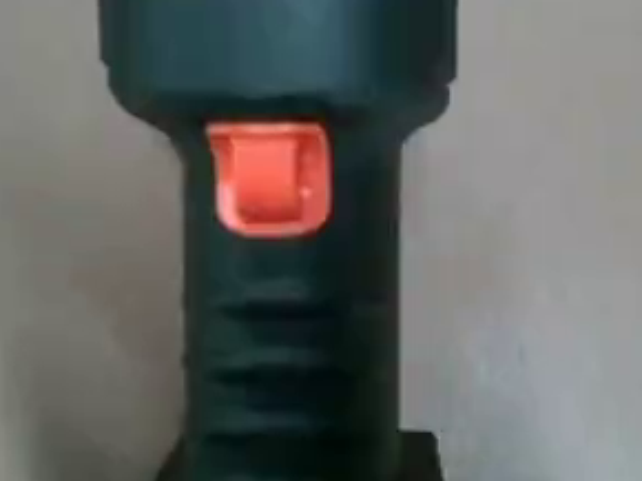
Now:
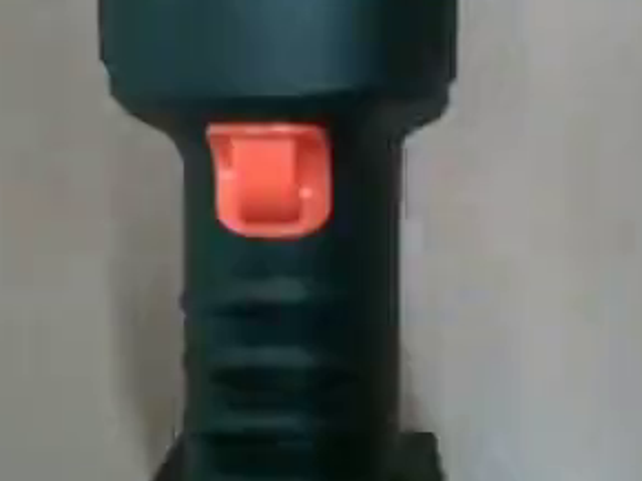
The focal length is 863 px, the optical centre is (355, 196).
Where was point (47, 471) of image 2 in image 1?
out of view
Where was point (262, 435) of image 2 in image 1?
moved
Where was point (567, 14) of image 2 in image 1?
[582, 24]
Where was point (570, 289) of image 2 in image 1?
out of view
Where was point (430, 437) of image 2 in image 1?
on the gripper
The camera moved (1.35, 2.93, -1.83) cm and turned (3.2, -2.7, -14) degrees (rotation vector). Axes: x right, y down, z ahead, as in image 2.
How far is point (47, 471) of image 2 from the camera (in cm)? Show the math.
Match in image 1: out of view, so can't triangulate
Depth by eye: about 21.6 cm
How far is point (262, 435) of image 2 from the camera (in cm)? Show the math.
Match in image 1: it moved, so can't triangulate
Depth by eye: about 11.8 cm
